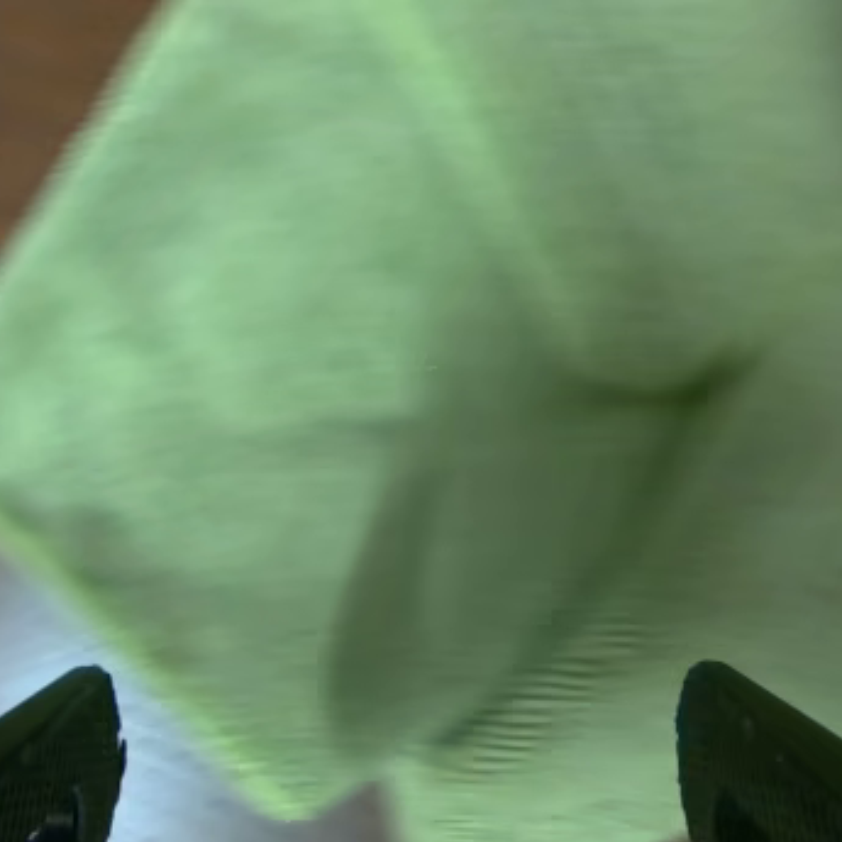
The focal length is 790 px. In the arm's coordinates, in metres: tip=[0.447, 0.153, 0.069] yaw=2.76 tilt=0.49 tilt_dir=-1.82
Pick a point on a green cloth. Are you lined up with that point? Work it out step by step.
Green cloth: pixel (555, 345)
Spot straight below the gripper: (413, 620)
Gap right in the image ≈ 0.030 m
Gap up in the image ≈ 0.057 m
Image right, in the arm's axes = (cos(yaw), sin(yaw)) = (cos(2.76), sin(2.76)) = (-0.928, 0.372)
Image up, in the arm's axes = (-sin(yaw), cos(yaw)) = (-0.372, -0.928)
Move = gap right × image right + gap up × image up = 0.030 × (-0.928, 0.372) + 0.057 × (-0.372, -0.928) = (-0.049, -0.042) m
New position = tip + move = (0.447, 0.153) + (-0.049, -0.042) = (0.398, 0.111) m
Length of the move = √((-0.049)² + (-0.042)²) = 0.065 m
Lined up (within 0.02 m)? 0.065 ≥ 0.02, so no
